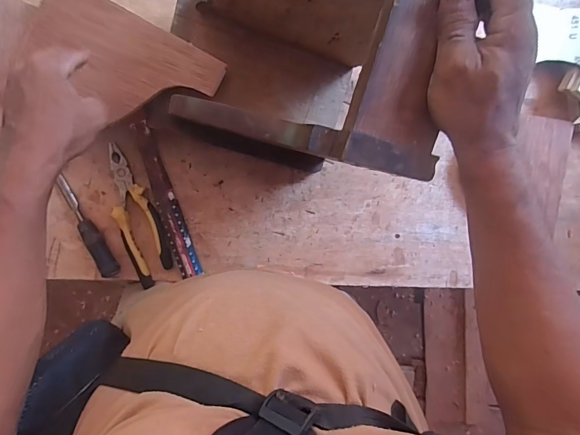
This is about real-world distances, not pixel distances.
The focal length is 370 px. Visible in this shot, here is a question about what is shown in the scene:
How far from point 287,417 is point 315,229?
0.388 meters

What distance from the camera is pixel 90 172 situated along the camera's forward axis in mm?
542

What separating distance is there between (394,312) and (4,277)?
1269 mm

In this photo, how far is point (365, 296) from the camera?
1.323 metres

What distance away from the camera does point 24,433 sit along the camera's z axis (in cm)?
30.7

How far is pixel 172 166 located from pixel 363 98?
358 mm

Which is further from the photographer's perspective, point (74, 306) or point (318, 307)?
point (74, 306)

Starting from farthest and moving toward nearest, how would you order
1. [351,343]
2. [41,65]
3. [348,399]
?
[41,65] > [351,343] > [348,399]

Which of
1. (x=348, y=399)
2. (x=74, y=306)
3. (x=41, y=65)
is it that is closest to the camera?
(x=348, y=399)

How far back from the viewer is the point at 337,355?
263 mm

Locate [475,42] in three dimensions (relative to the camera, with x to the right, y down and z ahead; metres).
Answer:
(0.132, -0.126, 0.272)

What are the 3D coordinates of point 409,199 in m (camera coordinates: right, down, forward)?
(0.188, -0.029, 0.602)

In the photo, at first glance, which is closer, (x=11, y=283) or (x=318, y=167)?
(x=11, y=283)

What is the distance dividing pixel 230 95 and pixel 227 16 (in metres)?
0.096

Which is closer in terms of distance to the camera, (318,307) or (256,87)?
(318,307)

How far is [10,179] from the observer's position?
295 mm

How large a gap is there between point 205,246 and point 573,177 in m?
0.609

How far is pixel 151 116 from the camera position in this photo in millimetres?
510

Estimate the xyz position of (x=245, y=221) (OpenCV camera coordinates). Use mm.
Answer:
(-70, 6, 574)

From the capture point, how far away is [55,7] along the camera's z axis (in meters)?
0.449

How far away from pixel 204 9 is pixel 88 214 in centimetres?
33.4

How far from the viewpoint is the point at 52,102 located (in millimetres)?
314

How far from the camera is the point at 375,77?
28.2cm
